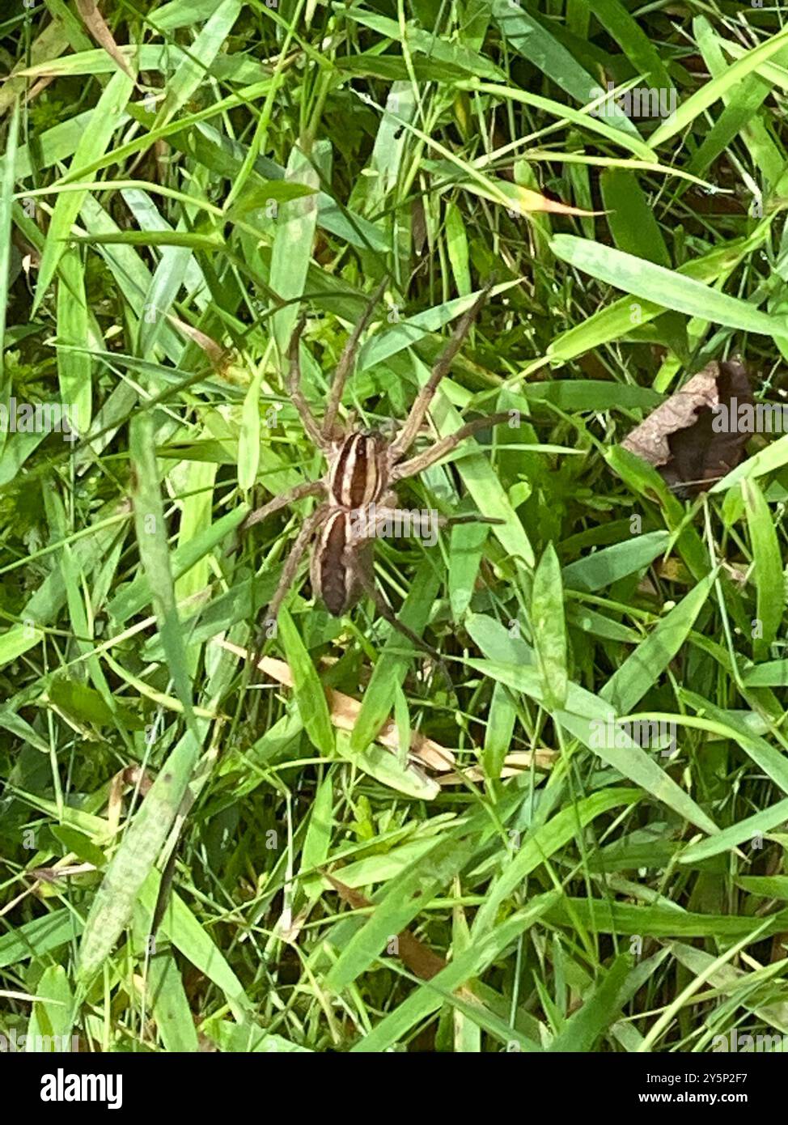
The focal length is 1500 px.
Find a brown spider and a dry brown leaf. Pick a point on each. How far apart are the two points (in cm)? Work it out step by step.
Brown spider: pixel (360, 481), depth ≈ 16.0 cm
Dry brown leaf: pixel (351, 715), depth ≈ 17.0 cm
Difference in the image plane ≈ 2.6 cm
Depth difference = 17.0 - 16.0 = 1.0 cm
Straight-line distance = √(difference in the image plane² + depth difference²) = √(2.6² + 1.0²) = 2.8 cm
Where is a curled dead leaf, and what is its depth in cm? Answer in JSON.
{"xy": [696, 429], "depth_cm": 16.5}
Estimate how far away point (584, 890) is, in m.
0.168
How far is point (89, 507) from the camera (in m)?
0.176
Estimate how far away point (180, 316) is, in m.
0.171
